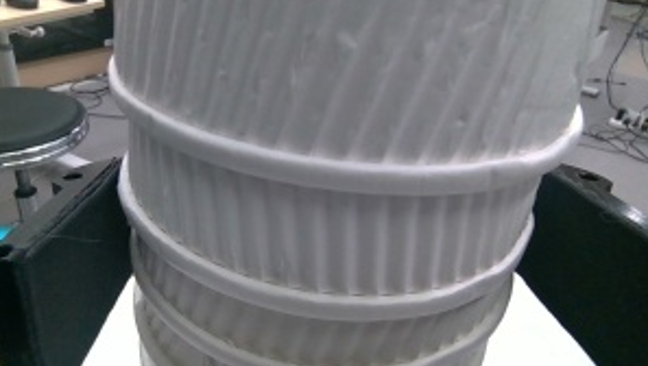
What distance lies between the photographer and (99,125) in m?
2.09

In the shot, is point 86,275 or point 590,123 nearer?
point 86,275

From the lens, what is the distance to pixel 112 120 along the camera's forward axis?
6.990 ft

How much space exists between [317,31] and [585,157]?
255.9 cm

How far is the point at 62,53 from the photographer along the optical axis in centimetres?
238.0

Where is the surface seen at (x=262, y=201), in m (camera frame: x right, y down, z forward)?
(-0.007, 0.002, 0.054)

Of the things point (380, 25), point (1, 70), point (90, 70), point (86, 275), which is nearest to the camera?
point (380, 25)

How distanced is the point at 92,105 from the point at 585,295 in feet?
8.25

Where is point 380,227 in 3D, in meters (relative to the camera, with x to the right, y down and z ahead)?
(0.006, 0.005, 0.055)

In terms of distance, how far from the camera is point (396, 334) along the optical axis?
0.211 ft

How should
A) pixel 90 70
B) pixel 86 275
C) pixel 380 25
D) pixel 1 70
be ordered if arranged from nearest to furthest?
pixel 380 25
pixel 86 275
pixel 1 70
pixel 90 70

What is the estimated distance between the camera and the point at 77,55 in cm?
244.9

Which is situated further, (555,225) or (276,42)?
(555,225)

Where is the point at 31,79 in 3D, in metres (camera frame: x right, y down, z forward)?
(-1.475, -0.524, 2.249)

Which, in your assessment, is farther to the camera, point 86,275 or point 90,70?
point 90,70

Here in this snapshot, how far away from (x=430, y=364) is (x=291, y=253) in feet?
0.10

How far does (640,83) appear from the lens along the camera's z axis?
3.32 meters

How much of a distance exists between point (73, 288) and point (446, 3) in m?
0.07

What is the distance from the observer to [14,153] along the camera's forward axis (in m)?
0.84

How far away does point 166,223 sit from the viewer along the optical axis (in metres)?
0.06

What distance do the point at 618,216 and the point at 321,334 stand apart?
51 millimetres

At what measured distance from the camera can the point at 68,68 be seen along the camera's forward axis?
243.1 cm

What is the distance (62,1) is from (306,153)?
1594mm
